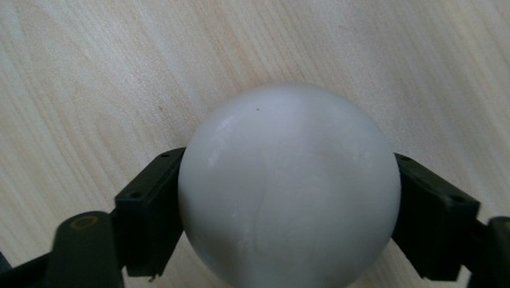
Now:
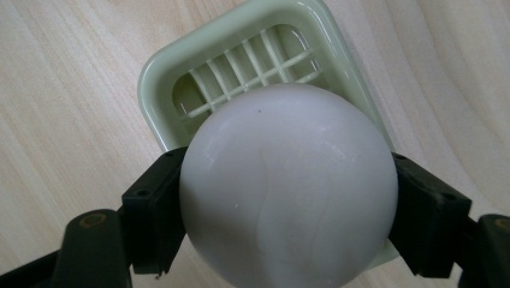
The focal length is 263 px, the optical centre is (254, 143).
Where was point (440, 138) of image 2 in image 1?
out of view
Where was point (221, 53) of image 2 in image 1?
out of view
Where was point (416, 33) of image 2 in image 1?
out of view
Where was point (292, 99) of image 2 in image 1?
moved
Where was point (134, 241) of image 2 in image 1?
on the gripper
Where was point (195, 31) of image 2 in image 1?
out of view
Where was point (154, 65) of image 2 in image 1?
out of view
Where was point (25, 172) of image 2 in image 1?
out of view
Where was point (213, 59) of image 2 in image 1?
out of view
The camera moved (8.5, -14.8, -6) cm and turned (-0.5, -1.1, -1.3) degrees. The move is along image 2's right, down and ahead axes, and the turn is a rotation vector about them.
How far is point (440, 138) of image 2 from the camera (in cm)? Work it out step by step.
Same point in image 1: out of view, so can't triangulate
Depth by eye ≈ 13.6 cm
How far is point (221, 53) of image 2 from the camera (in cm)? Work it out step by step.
Same point in image 1: out of view, so can't triangulate
Depth by eye ≈ 11.2 cm
